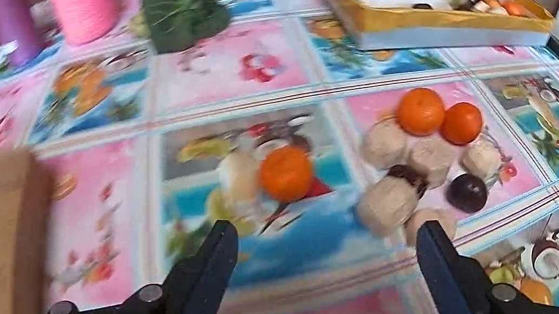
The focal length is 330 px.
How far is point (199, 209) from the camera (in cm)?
19.4
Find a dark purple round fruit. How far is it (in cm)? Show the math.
Position in the image: (466, 192)
Edge pixels: (459, 209), (476, 176)
Span in the image = sqrt((476 - 459)^2 + (209 - 176)^2) = 37 px
True span ≈ 2.3 cm
Distance from the camera = focal length * true span / span in the image = 330 * 2.3 / 37 = 20.5 cm
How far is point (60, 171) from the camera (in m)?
0.20
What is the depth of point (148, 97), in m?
0.26
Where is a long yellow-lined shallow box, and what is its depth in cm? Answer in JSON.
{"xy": [381, 21], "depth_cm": 29.1}
